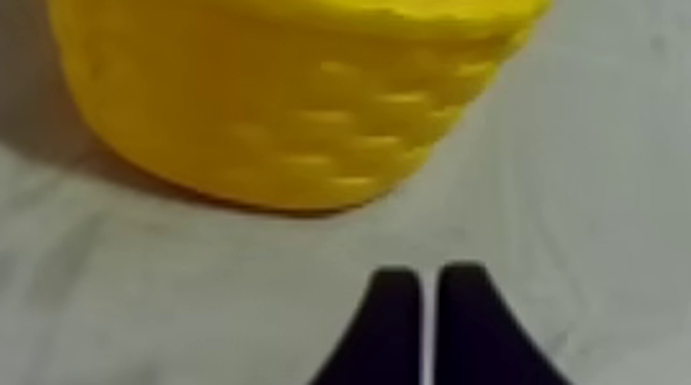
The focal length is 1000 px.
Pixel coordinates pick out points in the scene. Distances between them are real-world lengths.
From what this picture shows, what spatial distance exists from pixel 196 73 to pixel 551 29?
25.9cm

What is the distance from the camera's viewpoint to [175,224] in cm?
36.7

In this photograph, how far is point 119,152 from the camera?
0.37 m

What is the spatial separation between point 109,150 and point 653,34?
0.32m

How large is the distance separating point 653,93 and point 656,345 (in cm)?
17.0

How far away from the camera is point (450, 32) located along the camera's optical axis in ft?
1.01

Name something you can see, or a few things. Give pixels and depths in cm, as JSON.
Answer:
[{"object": "basket", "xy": [258, 85], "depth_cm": 32.2}]

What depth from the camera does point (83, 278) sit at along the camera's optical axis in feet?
1.11

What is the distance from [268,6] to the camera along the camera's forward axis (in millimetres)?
294

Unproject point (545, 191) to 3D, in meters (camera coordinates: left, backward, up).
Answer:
(-0.087, -0.430, 0.000)

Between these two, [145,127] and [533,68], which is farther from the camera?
[533,68]

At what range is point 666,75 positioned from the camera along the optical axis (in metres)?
0.52

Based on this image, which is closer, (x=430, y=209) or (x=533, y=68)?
(x=430, y=209)

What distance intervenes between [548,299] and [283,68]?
14.8 centimetres

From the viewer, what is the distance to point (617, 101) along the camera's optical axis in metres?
0.49

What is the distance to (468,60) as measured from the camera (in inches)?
12.82

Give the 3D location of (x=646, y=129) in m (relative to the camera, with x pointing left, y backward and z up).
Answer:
(-0.149, -0.478, 0.030)
